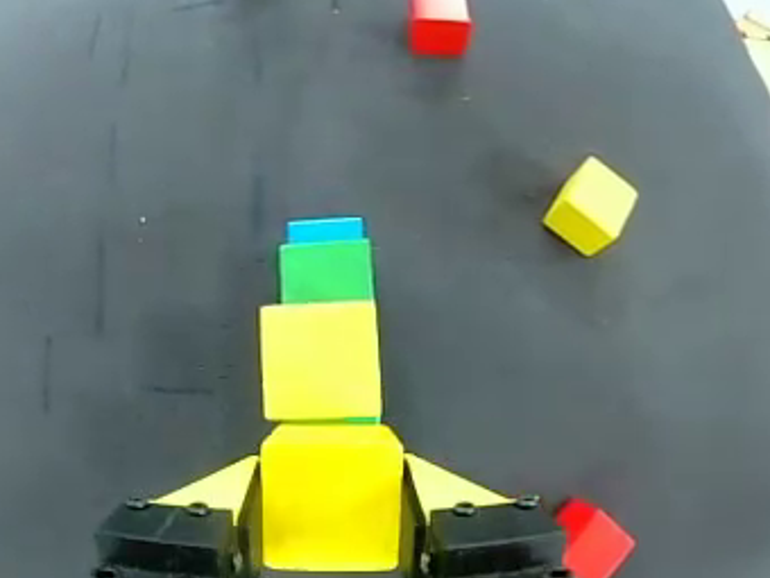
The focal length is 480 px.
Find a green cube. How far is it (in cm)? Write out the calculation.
Position in the image: (315, 270)
Edge pixels: (282, 273), (370, 269)
Size in pixels = √((370 - 282)² + (273 - 269)²) = 88 px
Real size ≈ 2.9 cm
Distance = focal length × real size / size in pixels = 480 × 2.9 / 88 = 15.8 cm
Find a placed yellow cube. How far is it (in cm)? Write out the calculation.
Position in the image: (320, 345)
Edge pixels: (261, 361), (377, 361)
Size in pixels = 377 - 261 = 116 px
Real size ≈ 3.0 cm
Distance = focal length × real size / size in pixels = 480 × 3.0 / 116 = 12.4 cm
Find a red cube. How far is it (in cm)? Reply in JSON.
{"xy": [440, 23], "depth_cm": 21.8}
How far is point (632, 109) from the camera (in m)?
0.23
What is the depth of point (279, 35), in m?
0.25
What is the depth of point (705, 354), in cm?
19.8
